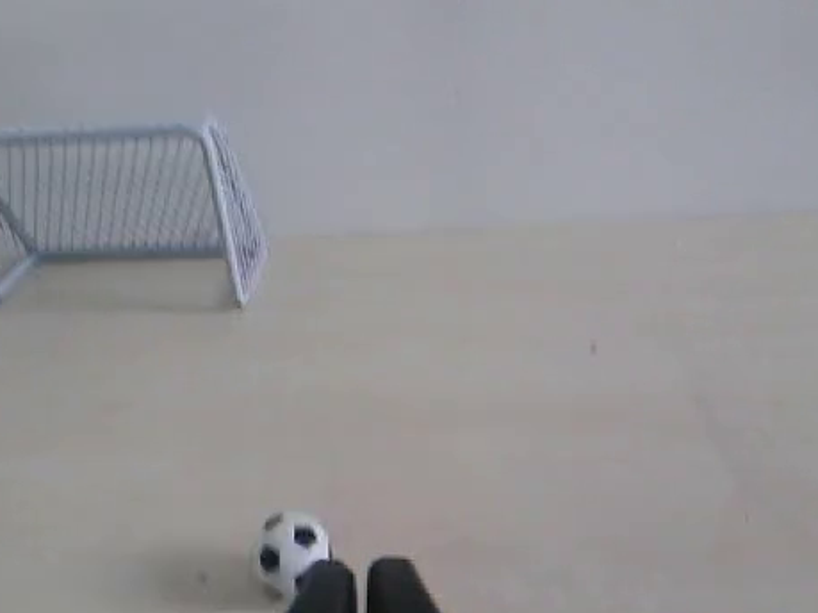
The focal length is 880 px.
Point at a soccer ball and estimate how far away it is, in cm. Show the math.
Pixel: (294, 539)
Edge pixels: (259, 578), (317, 520)
Apparent span = √((317 − 259)² + (578 − 520)²) = 82 px
Real span ≈ 3.5 cm
Depth = focal length × real span ÷ apparent span = 880 × 3.5 ÷ 82 = 37.6 cm
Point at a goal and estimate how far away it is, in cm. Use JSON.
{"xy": [22, 200], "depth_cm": 68.1}
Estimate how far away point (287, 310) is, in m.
0.612
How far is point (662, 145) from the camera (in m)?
0.630
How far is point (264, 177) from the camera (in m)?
0.677
